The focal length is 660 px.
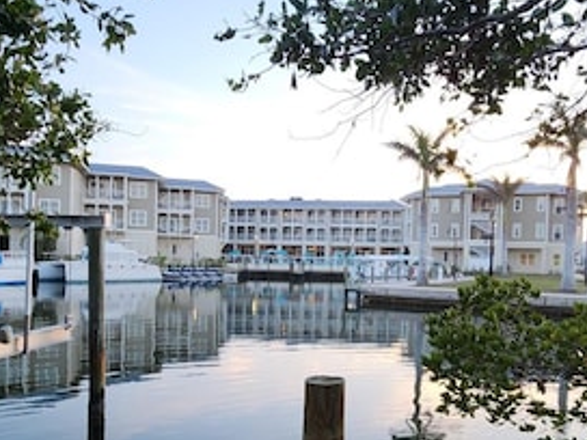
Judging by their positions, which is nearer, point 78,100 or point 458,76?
point 458,76

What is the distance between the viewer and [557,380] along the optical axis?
13.9 ft

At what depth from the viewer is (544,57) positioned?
10.4 ft

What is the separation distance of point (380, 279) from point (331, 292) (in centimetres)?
713

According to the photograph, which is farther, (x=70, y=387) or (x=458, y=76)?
(x=70, y=387)

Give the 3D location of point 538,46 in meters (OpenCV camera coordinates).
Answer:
(1.09, -0.76, 3.03)

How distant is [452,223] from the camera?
244ft

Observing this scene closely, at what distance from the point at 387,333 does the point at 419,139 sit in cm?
1556

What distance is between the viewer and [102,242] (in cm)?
1271

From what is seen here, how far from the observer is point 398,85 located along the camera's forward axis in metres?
3.15

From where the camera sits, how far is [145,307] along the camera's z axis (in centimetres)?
3650

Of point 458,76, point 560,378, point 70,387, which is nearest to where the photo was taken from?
point 458,76

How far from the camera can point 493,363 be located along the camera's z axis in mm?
4304

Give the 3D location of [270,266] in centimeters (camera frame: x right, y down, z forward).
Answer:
(-269, 576, 7653)

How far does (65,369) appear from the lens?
17.3 m

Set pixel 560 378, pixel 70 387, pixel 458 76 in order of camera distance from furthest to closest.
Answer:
pixel 70 387
pixel 560 378
pixel 458 76

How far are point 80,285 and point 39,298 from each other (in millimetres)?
8814

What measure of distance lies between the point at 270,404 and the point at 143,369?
5.24 meters

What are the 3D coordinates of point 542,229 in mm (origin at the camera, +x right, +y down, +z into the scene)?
(26203, 1358, 69657)

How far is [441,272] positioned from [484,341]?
187ft

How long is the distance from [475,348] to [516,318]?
1.23 ft

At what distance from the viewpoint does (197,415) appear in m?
13.6
